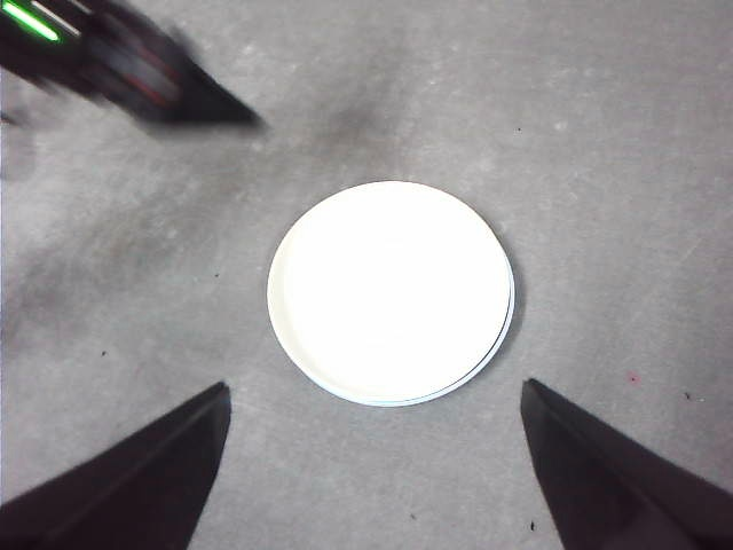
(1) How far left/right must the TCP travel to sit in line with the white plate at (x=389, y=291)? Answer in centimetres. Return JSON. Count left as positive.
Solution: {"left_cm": -1.3}
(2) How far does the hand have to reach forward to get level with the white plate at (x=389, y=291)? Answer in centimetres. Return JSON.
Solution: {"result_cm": 31.9}
